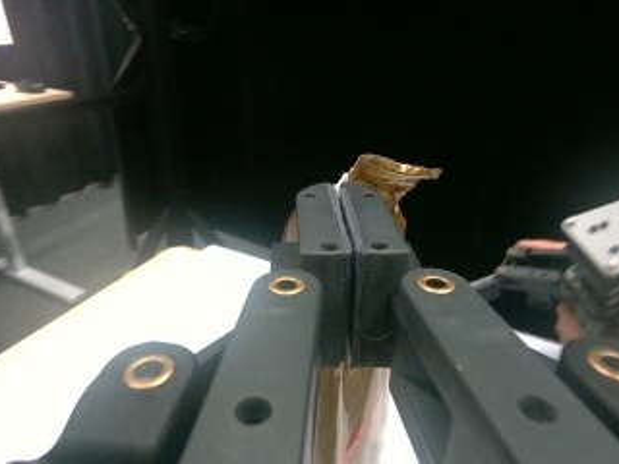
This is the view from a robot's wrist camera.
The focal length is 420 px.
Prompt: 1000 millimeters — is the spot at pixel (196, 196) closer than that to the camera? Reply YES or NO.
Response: NO.

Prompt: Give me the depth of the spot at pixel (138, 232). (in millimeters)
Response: About 1536 millimeters from the camera.

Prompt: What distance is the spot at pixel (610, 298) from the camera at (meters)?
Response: 0.291 meters from the camera.

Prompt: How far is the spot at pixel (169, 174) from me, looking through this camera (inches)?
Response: Maybe 57.4 inches.

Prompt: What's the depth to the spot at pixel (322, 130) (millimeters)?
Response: 1169 millimeters or so.

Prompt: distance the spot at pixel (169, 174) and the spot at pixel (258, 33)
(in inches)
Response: 22.6 inches

